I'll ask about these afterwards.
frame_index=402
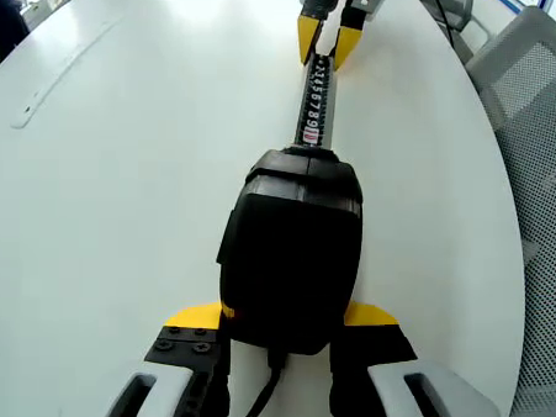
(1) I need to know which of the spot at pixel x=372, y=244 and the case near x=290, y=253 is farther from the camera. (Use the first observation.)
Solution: spot at pixel x=372, y=244
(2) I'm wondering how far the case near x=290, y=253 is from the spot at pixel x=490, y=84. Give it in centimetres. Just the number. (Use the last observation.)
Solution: 37.0
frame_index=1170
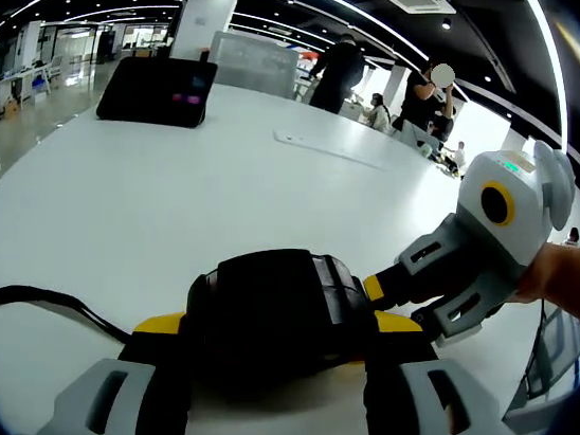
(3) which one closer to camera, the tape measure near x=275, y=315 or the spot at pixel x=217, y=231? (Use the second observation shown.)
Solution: tape measure near x=275, y=315
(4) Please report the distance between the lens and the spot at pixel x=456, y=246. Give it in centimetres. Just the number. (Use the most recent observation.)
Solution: 12.4
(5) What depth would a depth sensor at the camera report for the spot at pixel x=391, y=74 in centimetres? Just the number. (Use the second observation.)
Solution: 491.6
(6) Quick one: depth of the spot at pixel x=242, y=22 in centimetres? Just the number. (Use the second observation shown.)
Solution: 429.9
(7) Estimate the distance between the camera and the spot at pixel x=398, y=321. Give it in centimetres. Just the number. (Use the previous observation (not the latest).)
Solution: 13.9
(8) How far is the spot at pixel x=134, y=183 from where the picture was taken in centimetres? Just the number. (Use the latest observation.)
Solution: 20.5
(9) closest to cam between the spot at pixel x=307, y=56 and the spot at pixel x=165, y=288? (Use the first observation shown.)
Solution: spot at pixel x=165, y=288
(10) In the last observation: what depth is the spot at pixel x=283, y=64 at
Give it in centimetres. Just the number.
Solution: 93.2
